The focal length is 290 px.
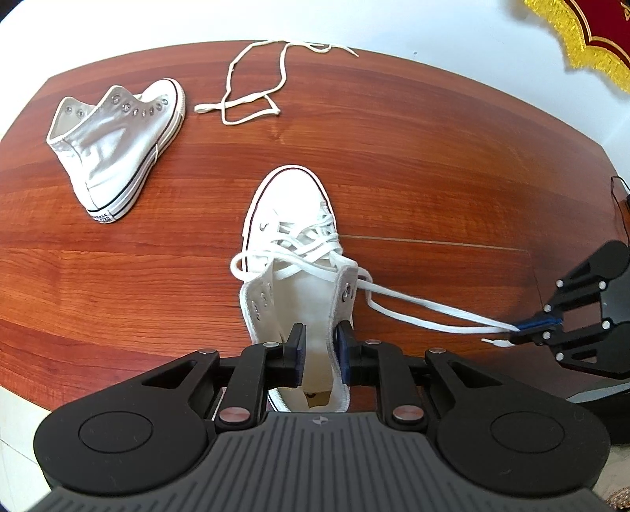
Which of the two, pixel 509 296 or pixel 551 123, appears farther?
pixel 551 123

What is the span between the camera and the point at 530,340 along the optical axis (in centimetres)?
22.7

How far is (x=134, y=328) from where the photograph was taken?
9.53 inches

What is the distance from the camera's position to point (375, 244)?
32.0cm

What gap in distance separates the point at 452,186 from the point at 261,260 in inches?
11.70

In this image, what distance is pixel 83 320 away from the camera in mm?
232

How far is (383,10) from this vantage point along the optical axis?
17.16 inches

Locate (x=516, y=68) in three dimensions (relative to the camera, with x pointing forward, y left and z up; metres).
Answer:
(0.507, -0.494, 0.483)

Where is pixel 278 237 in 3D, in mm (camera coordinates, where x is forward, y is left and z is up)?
(237, 35, 18)

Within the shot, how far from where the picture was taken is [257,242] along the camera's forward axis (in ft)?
0.809

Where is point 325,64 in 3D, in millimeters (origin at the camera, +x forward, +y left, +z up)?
(472, -6, 370)

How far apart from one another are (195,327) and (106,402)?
8.48 inches

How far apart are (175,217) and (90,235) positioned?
11.7 cm

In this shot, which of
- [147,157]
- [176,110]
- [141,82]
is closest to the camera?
[147,157]

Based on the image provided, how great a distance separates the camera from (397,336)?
28.1 cm

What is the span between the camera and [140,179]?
0.291 metres

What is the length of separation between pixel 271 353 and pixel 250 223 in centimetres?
19.4

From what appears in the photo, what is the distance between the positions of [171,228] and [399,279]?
253 millimetres

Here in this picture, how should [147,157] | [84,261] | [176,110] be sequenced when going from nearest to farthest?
[84,261] < [147,157] < [176,110]

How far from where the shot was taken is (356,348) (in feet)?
0.364

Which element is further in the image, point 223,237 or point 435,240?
point 435,240

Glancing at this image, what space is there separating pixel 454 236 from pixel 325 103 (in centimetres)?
27.5

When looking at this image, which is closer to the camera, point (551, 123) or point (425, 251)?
point (425, 251)
